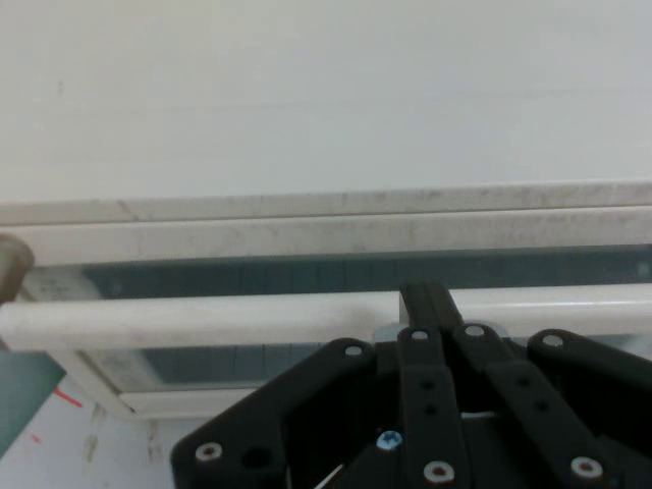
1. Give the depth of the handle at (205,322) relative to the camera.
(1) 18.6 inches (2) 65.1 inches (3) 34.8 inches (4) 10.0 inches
4
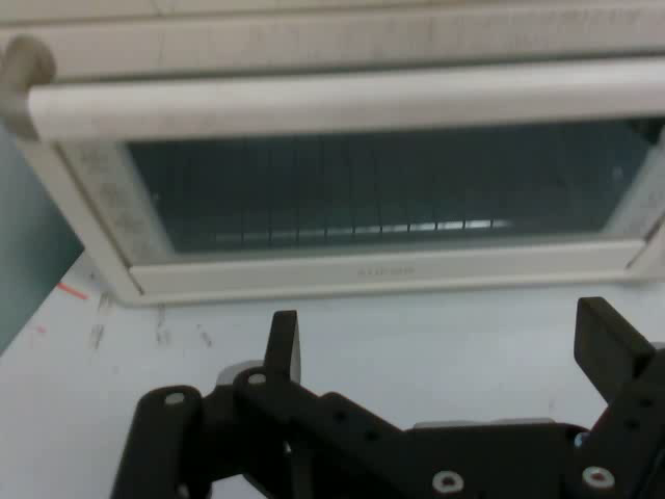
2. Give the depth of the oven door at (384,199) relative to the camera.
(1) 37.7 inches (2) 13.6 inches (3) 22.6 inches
3
